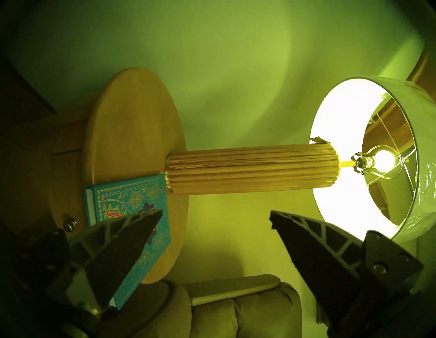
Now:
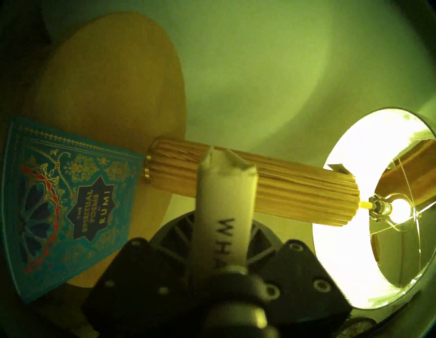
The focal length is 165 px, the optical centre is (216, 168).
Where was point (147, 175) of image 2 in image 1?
[169, 186]
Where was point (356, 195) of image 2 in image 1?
[335, 159]
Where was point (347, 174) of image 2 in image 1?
[326, 143]
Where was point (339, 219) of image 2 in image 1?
[327, 181]
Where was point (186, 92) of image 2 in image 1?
[175, 104]
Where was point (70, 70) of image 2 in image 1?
[106, 138]
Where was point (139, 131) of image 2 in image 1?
[156, 156]
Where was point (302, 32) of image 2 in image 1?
[262, 30]
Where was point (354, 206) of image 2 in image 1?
[336, 168]
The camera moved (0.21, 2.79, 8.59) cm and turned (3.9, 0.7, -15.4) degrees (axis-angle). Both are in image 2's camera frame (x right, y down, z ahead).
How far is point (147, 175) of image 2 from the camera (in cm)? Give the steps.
Same point in image 1: (169, 186)
Lens distortion: small
With the camera's turn undone = (169, 186) rotated by (-3.9, -0.7, 15.4) degrees = (162, 184)
Shift in x = 162 - 147 = 15 px
Pixels from centre = 162 - 216 = -54 px
Depth = (focal length × move right - pixels from centre × move ahead) / shift = (165 × 0.21 - (-54) × 8.59) / 15 = (34.65 - (-463.86)) / 15 = 498.51 / 15 = 33.2 cm
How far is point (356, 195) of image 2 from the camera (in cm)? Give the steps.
Same point in image 1: (335, 159)
Lens distortion: too large to triangulate
Depth by eye ≈ 28.3 cm
